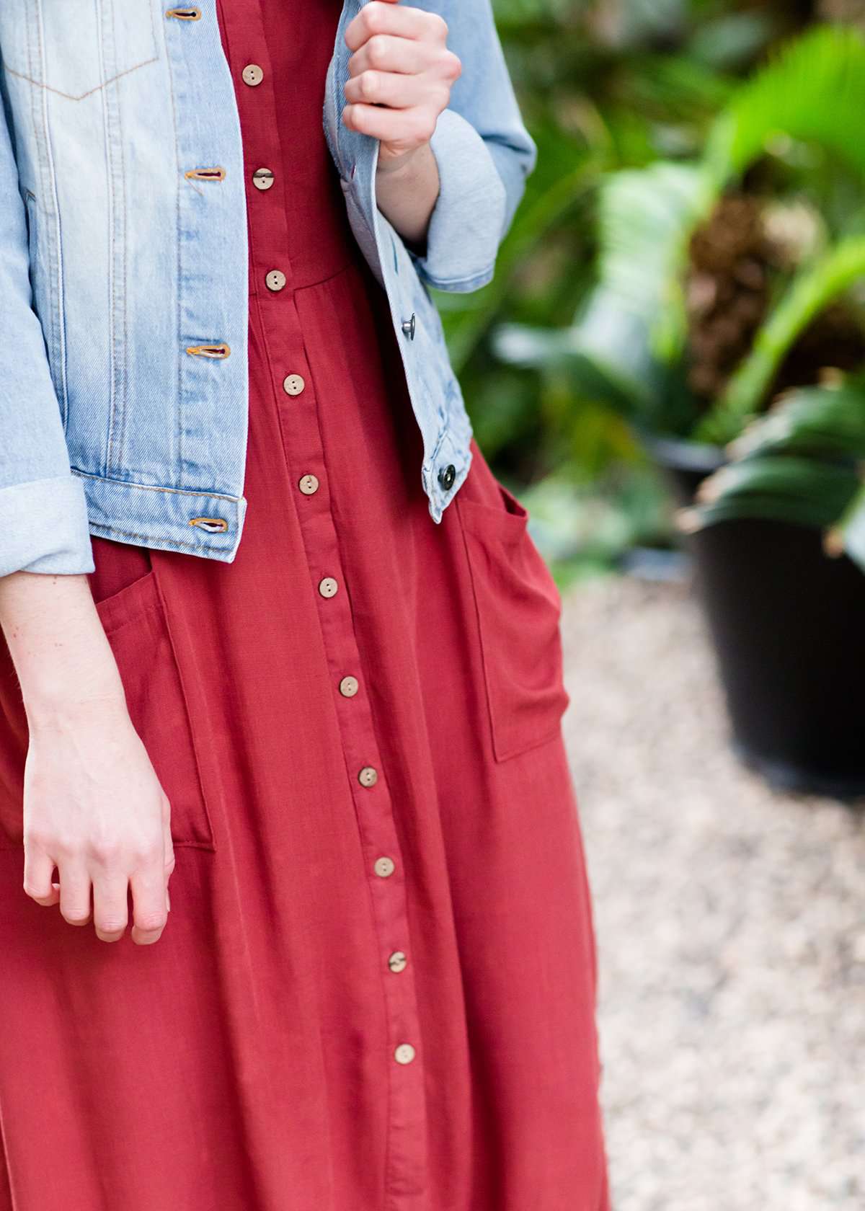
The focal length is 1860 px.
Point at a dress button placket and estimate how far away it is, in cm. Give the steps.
Position in the image: (337, 654)
Edge pixels: (252, 27), (413, 1205)
Apparent span = sqrt((413 - 252)^2 + (1205 - 27)^2) = 1189 px
Physical span ≈ 70.5 cm
Depth = focal length * physical span / apparent span = 1860 * 70.5 / 1189 = 110.3 cm
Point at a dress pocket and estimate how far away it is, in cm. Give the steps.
Position in the image: (515, 623)
Edge pixels: (476, 455), (535, 746)
Apparent span = sqrt((535 - 476)^2 + (746 - 455)^2) = 297 px
Physical span ≈ 18.9 cm
Depth = focal length * physical span / apparent span = 1860 * 18.9 / 297 = 118.4 cm
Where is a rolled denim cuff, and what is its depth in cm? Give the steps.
Position in the image: (462, 208)
Edge pixels: (459, 291), (464, 119)
Apparent span = sqrt((464 - 459)^2 + (291 - 119)^2) = 172 px
Physical span ≈ 10.6 cm
Depth = focal length * physical span / apparent span = 1860 * 10.6 / 172 = 114.6 cm
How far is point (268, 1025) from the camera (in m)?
1.10
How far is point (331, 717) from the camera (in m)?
1.09
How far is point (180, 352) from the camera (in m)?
1.03
